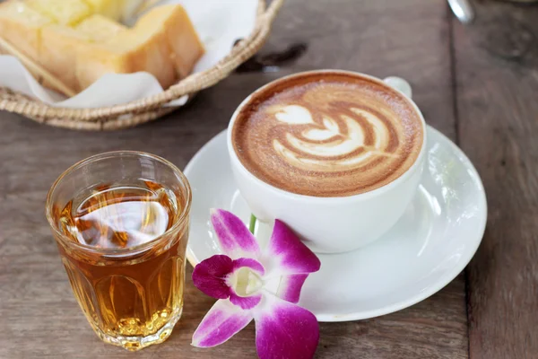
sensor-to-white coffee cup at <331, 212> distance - 0.435 m.
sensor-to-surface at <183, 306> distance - 0.458 m.
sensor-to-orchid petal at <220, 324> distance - 0.429 m.
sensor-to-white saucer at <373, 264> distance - 0.468 m.
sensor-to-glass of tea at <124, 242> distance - 0.435 m.
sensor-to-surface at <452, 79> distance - 0.613 m.
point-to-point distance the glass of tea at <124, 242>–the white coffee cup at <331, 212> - 0.098 m.
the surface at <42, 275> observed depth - 0.477 m.
